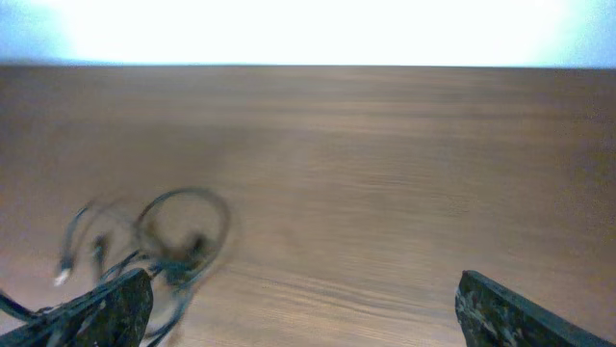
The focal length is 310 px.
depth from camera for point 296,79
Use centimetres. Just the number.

59.5

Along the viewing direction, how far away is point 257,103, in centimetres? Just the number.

58.4

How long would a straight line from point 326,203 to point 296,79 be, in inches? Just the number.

10.1

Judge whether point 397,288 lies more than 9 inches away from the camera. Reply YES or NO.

YES

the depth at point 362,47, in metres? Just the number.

0.550

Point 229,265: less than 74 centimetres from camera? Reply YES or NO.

YES

